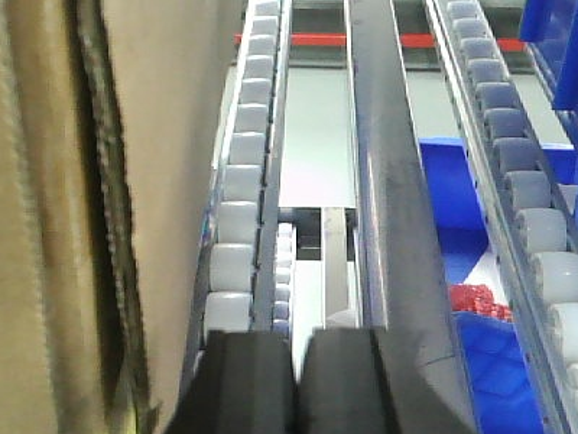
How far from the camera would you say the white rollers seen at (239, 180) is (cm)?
44.6cm.
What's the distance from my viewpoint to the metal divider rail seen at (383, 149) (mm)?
430mm.
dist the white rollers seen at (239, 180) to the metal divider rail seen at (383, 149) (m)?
0.091m.
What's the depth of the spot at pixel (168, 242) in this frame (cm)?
16.8cm.
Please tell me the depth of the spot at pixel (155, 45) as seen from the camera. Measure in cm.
13.4cm.
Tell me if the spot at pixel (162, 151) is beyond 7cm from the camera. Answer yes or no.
Yes.
